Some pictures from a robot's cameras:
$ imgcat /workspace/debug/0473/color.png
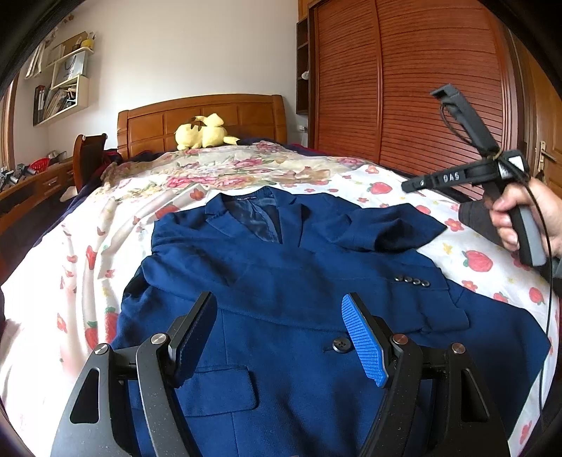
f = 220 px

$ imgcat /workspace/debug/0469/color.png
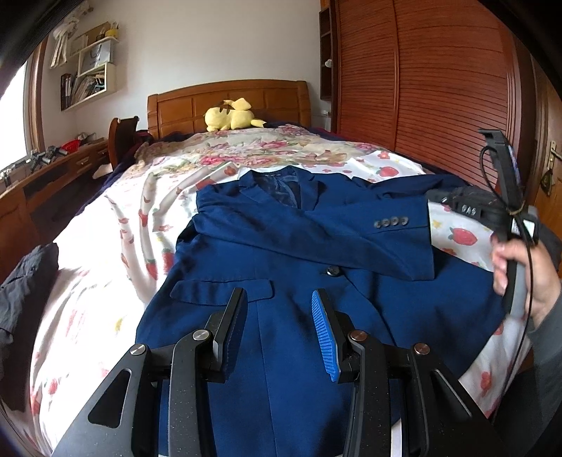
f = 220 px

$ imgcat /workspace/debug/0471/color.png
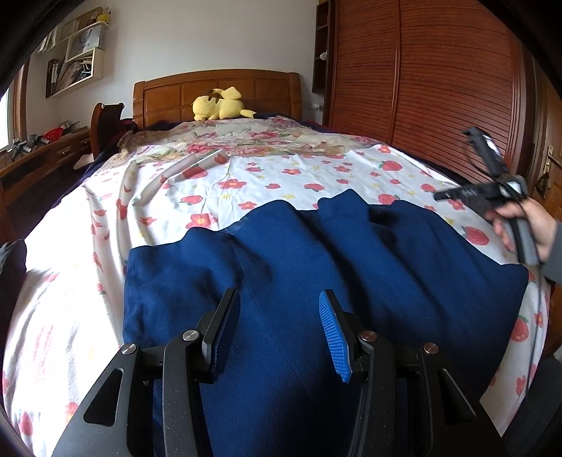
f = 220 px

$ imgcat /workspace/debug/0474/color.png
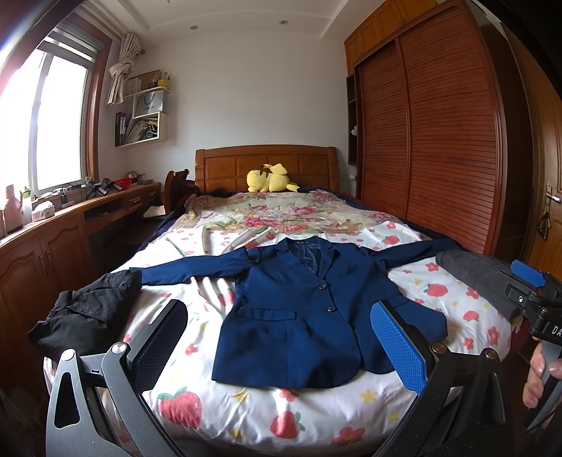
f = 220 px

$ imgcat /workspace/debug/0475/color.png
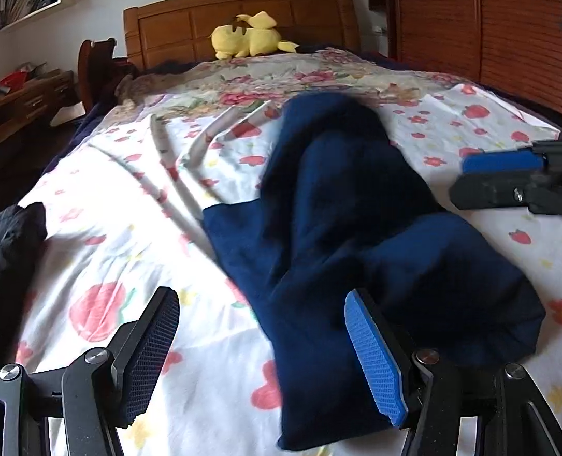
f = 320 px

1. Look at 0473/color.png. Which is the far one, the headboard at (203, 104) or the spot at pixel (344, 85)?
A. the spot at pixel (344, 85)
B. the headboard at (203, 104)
B. the headboard at (203, 104)
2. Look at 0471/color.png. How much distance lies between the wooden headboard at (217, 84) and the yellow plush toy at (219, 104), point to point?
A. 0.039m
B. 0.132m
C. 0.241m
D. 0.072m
C. 0.241m
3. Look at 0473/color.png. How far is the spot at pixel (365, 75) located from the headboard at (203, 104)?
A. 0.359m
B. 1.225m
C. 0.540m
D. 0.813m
B. 1.225m
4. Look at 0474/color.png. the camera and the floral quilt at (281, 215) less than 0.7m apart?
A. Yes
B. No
B. No
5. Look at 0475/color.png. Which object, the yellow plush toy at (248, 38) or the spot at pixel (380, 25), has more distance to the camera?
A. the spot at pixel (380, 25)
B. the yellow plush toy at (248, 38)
A. the spot at pixel (380, 25)
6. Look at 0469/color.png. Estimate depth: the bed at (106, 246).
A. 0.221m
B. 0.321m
B. 0.321m
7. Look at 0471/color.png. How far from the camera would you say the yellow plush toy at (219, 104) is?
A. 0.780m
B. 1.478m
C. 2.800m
B. 1.478m
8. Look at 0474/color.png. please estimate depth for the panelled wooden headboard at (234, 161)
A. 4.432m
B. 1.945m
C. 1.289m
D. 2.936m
B. 1.945m
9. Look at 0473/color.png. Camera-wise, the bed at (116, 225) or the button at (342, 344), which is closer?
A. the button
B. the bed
A. the button
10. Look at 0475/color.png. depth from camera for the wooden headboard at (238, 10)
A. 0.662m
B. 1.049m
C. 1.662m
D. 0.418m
C. 1.662m
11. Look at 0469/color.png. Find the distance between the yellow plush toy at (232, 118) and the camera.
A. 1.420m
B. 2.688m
A. 1.420m
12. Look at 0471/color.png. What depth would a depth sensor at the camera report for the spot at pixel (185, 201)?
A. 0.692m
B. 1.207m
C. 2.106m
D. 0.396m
D. 0.396m
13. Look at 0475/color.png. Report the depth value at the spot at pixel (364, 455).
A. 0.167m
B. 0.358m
A. 0.167m
